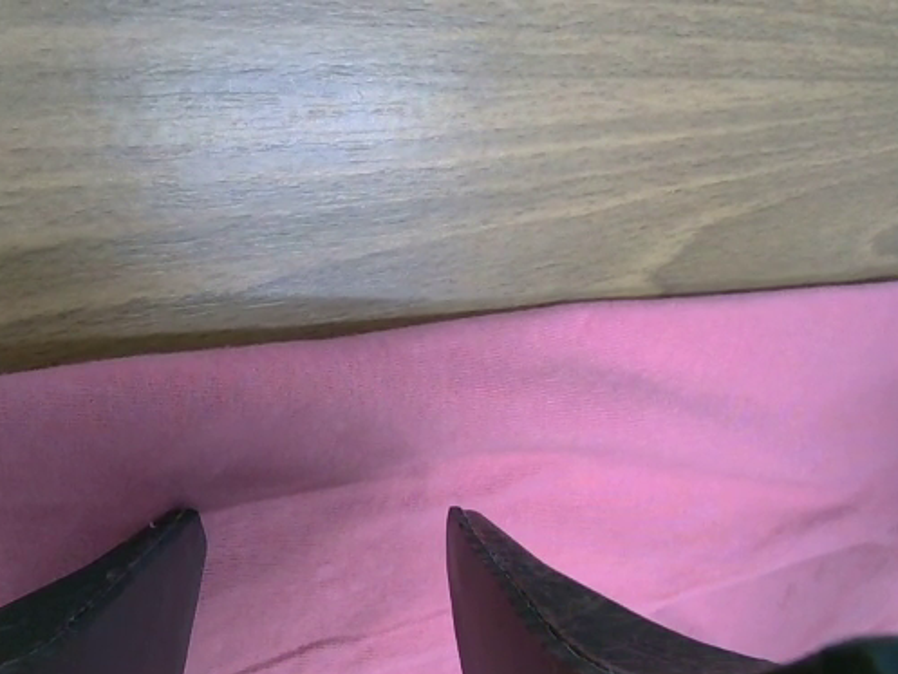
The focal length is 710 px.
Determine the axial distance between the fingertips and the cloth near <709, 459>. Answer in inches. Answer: 2.4 inches
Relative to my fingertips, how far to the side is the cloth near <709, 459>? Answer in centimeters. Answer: 12.6 centimeters to the right
